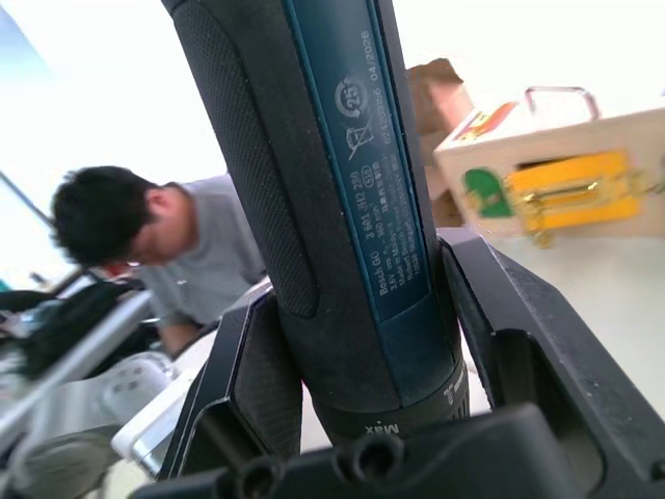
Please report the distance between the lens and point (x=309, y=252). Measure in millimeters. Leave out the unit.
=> 66
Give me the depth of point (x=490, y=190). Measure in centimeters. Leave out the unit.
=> 47.0
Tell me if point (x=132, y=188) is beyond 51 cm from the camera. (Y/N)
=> Y.
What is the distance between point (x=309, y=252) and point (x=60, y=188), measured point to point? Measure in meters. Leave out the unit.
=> 0.906
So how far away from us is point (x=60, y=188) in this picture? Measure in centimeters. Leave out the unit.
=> 78.6
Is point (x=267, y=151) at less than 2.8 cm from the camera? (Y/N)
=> N.
